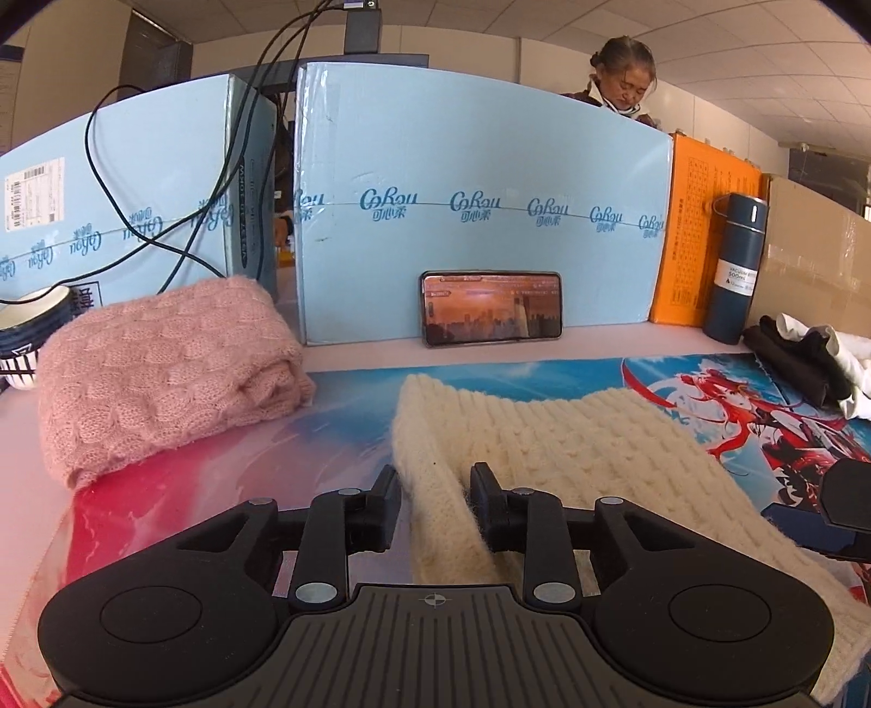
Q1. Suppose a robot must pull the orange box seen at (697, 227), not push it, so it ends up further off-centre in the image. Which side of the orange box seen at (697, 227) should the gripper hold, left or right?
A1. right

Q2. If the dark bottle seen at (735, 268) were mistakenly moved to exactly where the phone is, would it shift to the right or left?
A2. left

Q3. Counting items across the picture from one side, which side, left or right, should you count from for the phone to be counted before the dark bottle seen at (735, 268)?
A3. left

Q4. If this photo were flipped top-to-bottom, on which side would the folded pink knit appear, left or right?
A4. left

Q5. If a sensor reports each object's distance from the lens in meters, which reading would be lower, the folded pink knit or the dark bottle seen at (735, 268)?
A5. the folded pink knit

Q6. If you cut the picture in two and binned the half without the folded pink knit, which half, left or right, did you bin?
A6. right

